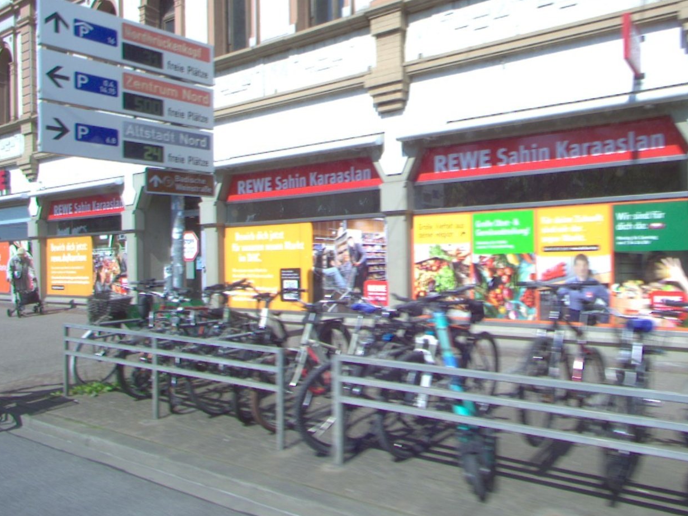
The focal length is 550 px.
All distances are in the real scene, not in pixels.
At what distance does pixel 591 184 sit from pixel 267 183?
288 inches

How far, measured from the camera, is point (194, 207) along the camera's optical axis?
14849 mm

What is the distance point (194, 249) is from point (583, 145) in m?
9.69

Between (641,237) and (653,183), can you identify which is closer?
(641,237)

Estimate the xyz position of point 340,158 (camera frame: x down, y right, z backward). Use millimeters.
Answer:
(-1710, -55, -9911)

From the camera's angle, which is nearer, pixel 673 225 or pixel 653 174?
pixel 673 225

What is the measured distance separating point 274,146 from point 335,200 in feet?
8.49

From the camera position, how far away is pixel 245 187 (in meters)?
11.6

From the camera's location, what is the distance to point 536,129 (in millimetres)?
7418

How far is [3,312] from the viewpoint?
49.1 feet

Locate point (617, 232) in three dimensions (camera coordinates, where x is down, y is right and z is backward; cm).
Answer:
(-33, 365, -695)

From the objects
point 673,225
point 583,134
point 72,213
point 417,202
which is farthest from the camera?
point 72,213

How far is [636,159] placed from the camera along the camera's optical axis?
677cm

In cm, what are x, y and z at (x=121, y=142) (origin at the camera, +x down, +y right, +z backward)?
(-138, -273, -722)

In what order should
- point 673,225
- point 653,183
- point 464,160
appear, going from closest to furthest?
point 673,225, point 464,160, point 653,183

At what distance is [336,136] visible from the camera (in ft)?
32.0

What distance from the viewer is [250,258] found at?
1153cm

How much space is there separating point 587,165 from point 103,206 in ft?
40.0

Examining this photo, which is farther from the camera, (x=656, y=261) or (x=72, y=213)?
(x=72, y=213)

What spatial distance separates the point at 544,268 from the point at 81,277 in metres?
12.8

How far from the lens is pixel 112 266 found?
14.8 m

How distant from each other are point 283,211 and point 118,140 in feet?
20.1

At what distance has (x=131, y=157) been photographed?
23.9ft
